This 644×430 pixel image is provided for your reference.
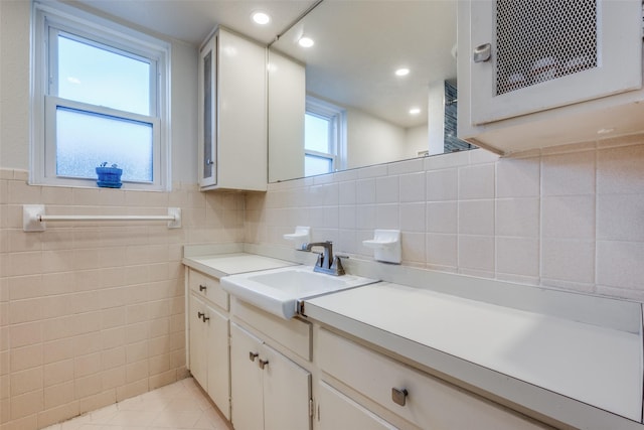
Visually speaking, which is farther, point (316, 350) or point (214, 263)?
point (214, 263)

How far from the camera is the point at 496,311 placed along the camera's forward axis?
0.84 meters

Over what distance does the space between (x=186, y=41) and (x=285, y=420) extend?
233 centimetres

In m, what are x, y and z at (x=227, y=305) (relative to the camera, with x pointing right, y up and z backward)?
(-0.46, -0.44, -1.40)

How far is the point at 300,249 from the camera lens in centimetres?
148

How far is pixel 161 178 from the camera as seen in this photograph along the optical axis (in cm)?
197

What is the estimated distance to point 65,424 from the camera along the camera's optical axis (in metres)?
1.55

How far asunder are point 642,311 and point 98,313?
2351 millimetres

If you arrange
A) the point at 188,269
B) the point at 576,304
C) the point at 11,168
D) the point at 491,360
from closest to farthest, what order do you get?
the point at 491,360
the point at 576,304
the point at 11,168
the point at 188,269

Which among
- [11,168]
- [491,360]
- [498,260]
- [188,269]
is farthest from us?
[188,269]

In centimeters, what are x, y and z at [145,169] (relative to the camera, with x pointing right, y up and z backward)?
(-121, 31, -194)

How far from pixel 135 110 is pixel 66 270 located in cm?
107

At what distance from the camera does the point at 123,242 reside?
1758mm

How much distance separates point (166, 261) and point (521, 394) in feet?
6.53

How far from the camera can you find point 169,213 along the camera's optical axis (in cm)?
190

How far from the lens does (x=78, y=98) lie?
1695mm

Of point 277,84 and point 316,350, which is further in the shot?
point 277,84

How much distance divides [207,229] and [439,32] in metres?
1.81

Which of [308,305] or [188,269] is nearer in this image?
[308,305]

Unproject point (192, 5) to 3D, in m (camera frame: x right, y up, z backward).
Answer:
(-0.74, 1.19, -1.62)

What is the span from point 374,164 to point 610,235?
0.82 metres

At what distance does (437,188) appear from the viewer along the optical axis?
1.07 m

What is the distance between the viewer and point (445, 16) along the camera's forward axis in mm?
1143
